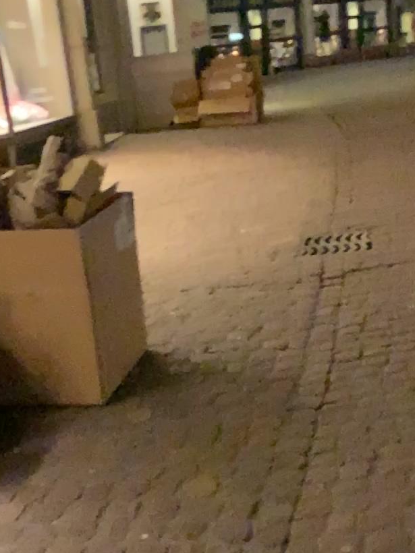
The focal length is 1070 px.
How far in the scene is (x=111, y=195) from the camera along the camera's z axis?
387 centimetres

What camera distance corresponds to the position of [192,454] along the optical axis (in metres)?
3.17

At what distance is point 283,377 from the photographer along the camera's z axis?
3.69m

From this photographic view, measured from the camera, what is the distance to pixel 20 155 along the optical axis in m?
4.16

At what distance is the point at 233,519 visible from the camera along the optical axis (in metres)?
2.76

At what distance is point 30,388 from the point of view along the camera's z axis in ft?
12.1

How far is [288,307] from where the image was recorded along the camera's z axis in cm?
447

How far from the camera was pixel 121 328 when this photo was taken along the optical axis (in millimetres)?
3677

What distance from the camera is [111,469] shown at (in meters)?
3.13
